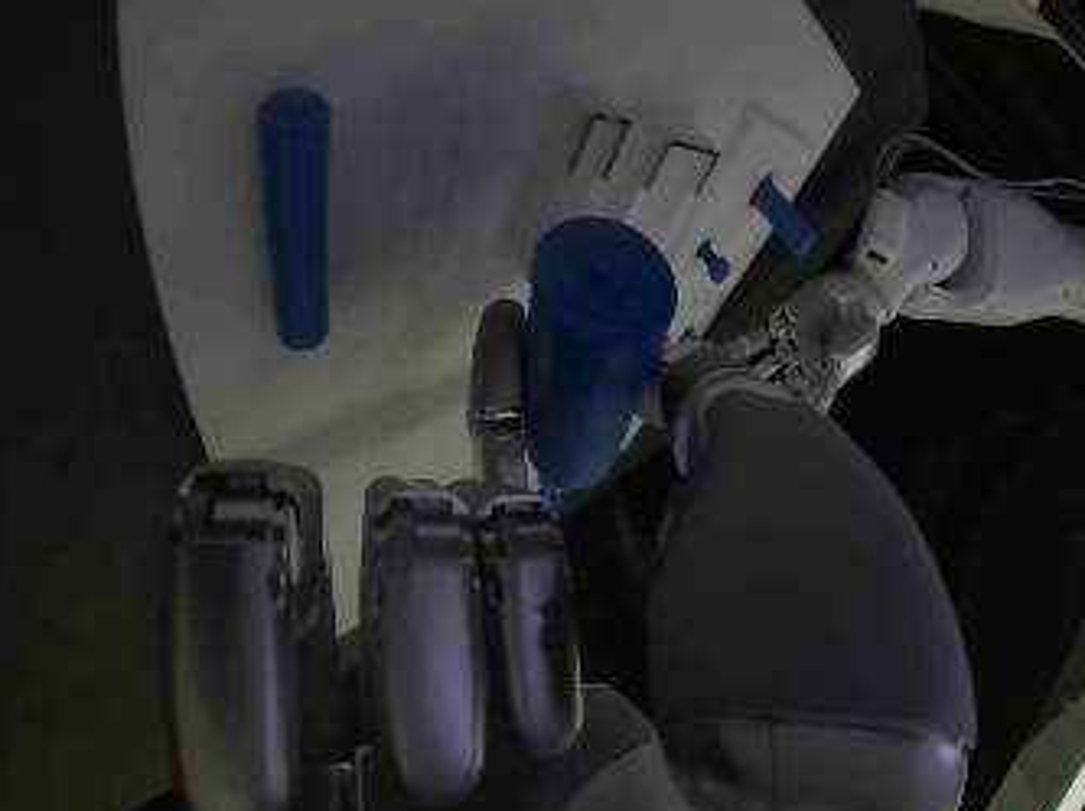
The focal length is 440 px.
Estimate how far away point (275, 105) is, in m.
0.07
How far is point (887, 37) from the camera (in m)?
0.23
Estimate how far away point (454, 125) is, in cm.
10.4
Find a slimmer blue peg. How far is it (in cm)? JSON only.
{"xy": [294, 219], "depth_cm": 7.9}
